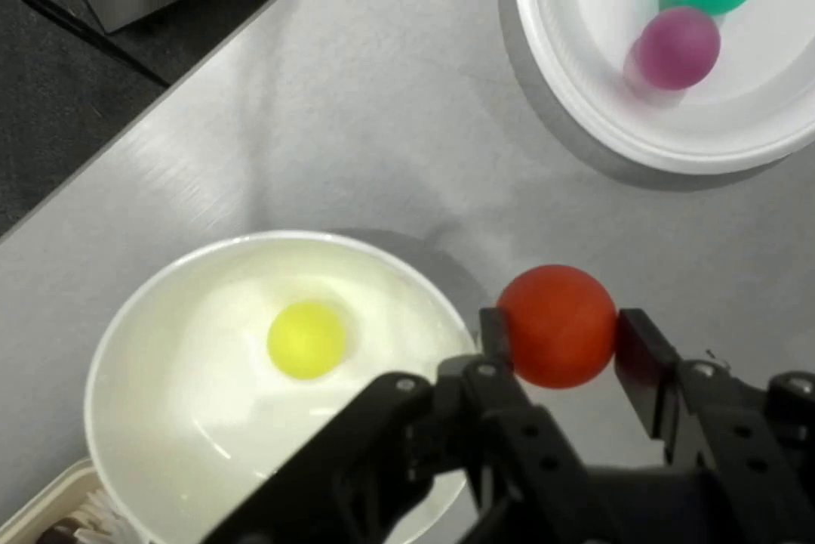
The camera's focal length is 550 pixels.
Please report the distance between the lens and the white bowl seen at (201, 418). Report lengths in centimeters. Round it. About 30 cm.
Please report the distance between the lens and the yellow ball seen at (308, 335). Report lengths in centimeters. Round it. About 28 cm.
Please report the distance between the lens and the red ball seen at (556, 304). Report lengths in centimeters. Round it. About 16 cm.
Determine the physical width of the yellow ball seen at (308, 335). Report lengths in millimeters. About 38 mm.
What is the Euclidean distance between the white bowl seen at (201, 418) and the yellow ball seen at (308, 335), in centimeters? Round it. About 8 cm.
